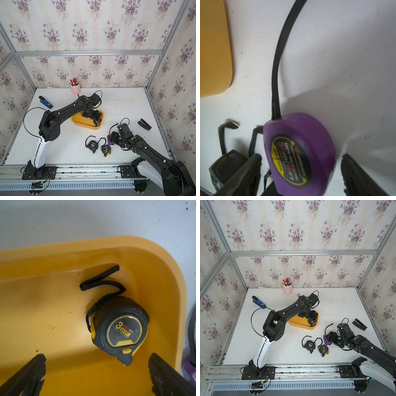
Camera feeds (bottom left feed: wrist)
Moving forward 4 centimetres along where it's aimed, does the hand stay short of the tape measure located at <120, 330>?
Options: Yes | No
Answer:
No
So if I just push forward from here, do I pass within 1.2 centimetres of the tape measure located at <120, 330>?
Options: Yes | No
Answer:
No
